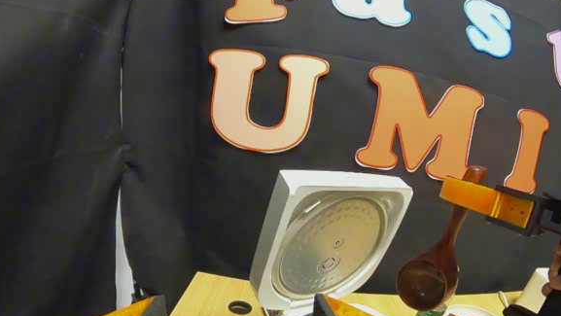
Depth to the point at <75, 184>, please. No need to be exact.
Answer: That's 0.67 m.
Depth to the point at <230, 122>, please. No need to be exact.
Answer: That's 0.85 m.
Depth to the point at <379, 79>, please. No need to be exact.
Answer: That's 0.79 m.
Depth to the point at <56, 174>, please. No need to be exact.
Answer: That's 0.60 m.
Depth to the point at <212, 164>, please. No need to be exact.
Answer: That's 0.89 m.
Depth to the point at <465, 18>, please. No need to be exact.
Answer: That's 0.76 m.
